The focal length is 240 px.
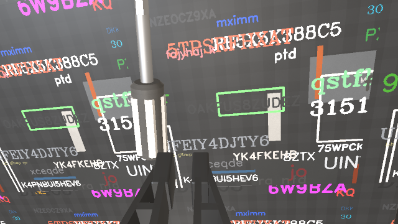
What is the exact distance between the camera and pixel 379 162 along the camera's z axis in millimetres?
196

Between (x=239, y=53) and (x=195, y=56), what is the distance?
3.3 cm

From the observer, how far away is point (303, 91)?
0.589 ft

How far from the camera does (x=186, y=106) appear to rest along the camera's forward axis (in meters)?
0.196

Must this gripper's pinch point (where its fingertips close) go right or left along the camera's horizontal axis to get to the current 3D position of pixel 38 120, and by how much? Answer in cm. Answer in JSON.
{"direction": "left", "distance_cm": 14.2}

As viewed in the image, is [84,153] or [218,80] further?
[84,153]

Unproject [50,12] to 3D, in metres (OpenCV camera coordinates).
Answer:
(-0.113, -0.075, 0.178)

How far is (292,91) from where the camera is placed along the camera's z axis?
0.593ft

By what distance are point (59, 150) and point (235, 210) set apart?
0.183 m

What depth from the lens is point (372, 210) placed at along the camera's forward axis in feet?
0.707

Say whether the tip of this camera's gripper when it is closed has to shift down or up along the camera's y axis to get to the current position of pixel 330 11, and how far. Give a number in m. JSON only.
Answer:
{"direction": "up", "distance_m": 0.093}

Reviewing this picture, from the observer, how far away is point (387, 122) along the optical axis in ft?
0.596

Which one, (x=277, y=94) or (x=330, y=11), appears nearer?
(x=330, y=11)

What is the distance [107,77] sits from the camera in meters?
0.194

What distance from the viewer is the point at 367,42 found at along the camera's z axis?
0.161 meters

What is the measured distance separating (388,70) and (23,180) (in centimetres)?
34.9

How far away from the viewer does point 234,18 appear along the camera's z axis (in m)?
0.165

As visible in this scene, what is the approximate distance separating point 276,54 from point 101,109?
0.152 meters

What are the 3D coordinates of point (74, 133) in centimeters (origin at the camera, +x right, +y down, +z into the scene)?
(-11.7, 2.1, 22.1)

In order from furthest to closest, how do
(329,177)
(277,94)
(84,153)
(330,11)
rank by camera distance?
(84,153) > (329,177) > (277,94) > (330,11)

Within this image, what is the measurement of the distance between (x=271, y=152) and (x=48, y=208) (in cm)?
25.2

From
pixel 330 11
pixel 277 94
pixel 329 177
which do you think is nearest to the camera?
pixel 330 11

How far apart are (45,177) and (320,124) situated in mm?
272

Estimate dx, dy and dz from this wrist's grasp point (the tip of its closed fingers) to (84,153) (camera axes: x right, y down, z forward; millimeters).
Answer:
(-103, 13, 109)

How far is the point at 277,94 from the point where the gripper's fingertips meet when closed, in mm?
102

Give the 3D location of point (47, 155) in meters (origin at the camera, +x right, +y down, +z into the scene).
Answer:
(-0.151, 0.043, 0.235)

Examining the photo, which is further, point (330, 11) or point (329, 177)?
point (329, 177)
